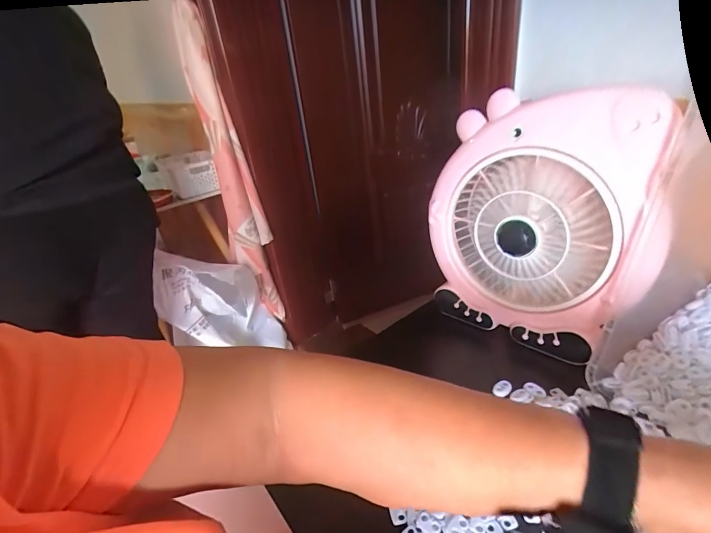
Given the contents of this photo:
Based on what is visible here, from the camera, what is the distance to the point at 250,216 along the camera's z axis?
130.2 cm

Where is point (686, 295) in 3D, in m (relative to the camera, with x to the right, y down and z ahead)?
(0.347, 0.030, 0.389)

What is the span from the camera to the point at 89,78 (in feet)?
2.446

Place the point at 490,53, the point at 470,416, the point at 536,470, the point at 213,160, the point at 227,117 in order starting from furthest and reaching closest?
1. the point at 213,160
2. the point at 227,117
3. the point at 490,53
4. the point at 470,416
5. the point at 536,470

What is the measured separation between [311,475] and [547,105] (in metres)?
0.382

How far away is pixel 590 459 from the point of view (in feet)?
0.598

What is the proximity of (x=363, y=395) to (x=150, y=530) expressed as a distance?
0.119 m

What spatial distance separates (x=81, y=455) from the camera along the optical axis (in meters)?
0.161

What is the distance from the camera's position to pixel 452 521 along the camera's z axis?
0.949ft

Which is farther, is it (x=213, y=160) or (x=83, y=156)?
(x=213, y=160)

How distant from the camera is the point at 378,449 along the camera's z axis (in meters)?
0.212

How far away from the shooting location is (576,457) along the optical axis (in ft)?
0.607

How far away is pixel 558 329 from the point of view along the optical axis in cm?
41.5

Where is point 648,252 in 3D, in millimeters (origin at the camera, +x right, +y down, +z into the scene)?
(267, -13, 339)

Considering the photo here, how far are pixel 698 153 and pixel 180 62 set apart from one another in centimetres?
115.8

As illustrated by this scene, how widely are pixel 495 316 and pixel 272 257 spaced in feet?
3.412

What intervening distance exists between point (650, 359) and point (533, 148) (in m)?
0.243

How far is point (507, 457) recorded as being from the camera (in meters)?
0.196

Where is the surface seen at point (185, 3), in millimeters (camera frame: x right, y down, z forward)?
(-413, -638, 900)

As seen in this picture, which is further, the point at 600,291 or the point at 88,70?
the point at 88,70

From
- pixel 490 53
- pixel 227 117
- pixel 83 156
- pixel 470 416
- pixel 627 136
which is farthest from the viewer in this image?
pixel 227 117

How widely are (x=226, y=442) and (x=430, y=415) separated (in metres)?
0.116

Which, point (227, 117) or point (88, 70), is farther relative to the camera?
point (227, 117)
